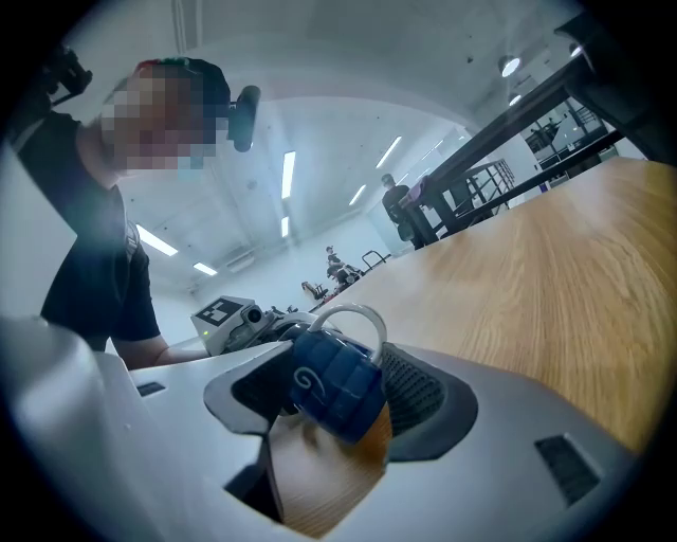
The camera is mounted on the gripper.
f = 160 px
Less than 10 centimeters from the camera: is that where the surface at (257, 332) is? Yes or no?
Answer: no
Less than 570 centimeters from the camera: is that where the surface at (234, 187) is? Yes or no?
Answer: yes
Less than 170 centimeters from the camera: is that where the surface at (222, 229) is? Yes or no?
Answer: no
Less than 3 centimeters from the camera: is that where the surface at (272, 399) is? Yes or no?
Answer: no
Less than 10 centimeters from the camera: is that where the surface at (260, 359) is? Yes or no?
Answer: yes
